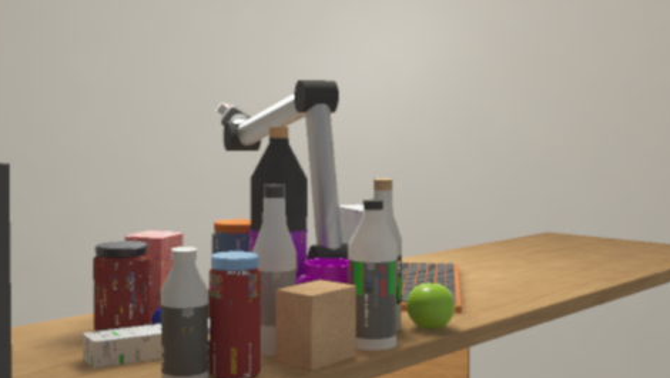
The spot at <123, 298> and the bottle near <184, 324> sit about 0.29m from each other.
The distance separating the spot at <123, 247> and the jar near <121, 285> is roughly 0.06m.
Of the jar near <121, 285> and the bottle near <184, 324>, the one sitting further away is the jar.
